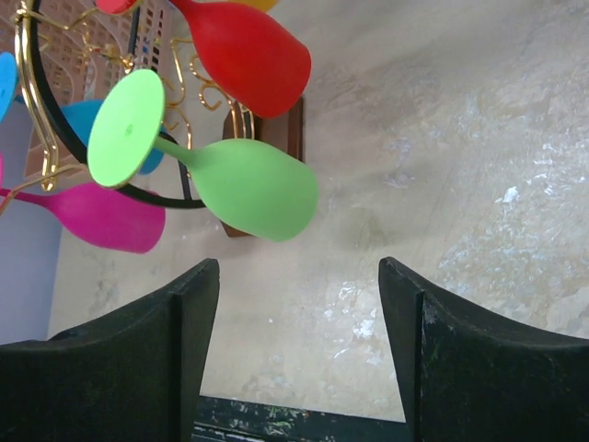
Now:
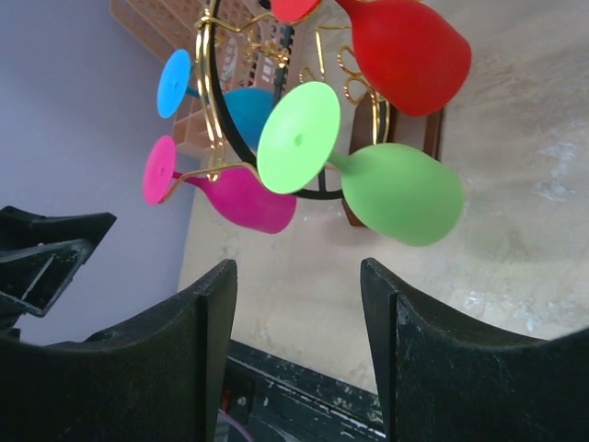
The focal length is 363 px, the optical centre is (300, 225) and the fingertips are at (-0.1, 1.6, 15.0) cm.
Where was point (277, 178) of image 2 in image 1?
[108, 170]
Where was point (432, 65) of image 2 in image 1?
[273, 65]
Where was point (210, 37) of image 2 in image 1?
[30, 33]
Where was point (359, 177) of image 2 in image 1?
[205, 169]
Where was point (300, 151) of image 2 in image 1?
[130, 140]
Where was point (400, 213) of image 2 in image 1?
[254, 203]
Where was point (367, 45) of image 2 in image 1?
[206, 44]
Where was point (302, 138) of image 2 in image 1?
[133, 127]
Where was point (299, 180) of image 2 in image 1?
[128, 167]
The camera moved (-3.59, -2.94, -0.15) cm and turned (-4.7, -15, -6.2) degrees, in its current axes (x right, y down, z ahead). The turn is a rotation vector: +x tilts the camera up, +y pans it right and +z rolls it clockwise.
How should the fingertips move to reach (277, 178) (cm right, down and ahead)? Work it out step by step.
In image 1: (108, 170)
Lens distortion: small
Corrected for the turn = (108, 170) rotated by (4.7, 15, 6.2) degrees = (223, 131)
Disparity in x = 223 - 277 = -54 px
Pixels from centre = 223 - 300 = -77 px
Depth = (focal length * move right - pixels from centre * move ahead) / disparity = (363 * (-3.59) - (-77) * (-0.15)) / (-54) = (-1303.17 - 11.55) / (-54) = -1314.72 / (-54) = 24.3 cm
Right of the camera = (x - centre x) * depth / focal length = (277 - 300) * 24.3 / 363 = -1.5 cm
Down from the camera = (y - centre y) * depth / focal length = (178 - 225) * 24.3 / 363 = -3.1 cm
From the fingertips = (right, down, depth) - fingertips = (-1.5, -3.1, 24.3) - (-0.1, 1.6, 15.0) = (-1.4, -4.7, 9.3) cm
Between the fingers? no
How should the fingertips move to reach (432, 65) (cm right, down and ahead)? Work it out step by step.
In image 1: (273, 65)
Lens distortion: small
Corrected for the turn = (273, 65) rotated by (4.7, 15, 6.2) degrees = (390, 27)
Disparity in x = 390 - 432 = -42 px
Pixels from centre = 390 - 300 = 90 px
Depth = (focal length * move right - pixels from centre * move ahead) / disparity = (363 * (-3.59) - 90 * (-0.15)) / (-42) = (-1303.17 - (-13.5)) / (-42) = -1289.67 / (-42) = 30.7 cm
Right of the camera ~ 11.3 cm
Down from the camera ~ -13.7 cm
From the fingertips = (right, down, depth) - fingertips = (11.3, -13.7, 30.7) - (-0.1, 1.6, 15.0) = (11.4, -15.3, 15.7) cm
Between the fingers? no
